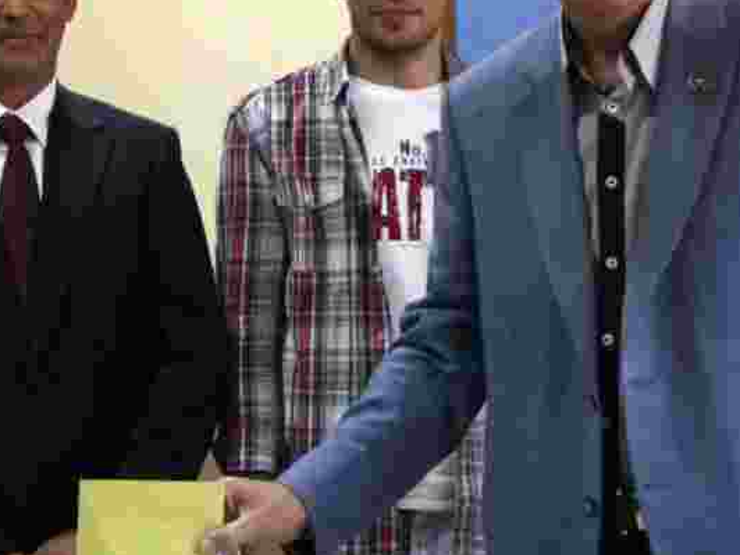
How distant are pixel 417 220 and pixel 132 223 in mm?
538

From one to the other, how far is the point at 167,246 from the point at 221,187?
41 centimetres

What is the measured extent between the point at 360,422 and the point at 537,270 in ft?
0.87

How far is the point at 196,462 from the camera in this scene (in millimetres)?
2069

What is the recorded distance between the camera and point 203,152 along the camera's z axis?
392 cm

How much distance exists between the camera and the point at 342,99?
252 cm

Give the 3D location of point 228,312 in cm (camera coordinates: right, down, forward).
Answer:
(-24, 6, 249)

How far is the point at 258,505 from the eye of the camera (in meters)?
1.37

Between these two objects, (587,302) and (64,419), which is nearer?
(587,302)

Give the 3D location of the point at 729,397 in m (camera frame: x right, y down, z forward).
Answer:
(0.32, 0.11, 1.32)

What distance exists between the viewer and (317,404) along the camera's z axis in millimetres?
2469

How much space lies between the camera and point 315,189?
2.47 metres

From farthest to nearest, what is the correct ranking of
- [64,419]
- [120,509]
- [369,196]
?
[369,196]
[64,419]
[120,509]

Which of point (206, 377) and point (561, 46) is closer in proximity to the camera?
point (561, 46)

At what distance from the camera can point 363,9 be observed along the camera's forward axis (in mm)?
2491

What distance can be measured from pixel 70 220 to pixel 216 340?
272 mm

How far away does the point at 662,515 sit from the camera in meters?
1.33

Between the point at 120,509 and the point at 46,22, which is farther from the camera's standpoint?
the point at 46,22

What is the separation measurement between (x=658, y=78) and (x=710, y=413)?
1.03ft

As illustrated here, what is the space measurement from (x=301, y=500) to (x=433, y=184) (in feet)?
3.58

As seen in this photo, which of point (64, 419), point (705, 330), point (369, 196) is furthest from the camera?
point (369, 196)

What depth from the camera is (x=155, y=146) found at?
86.0 inches

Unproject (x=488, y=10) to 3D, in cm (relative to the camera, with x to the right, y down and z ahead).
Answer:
(27, -61, 341)
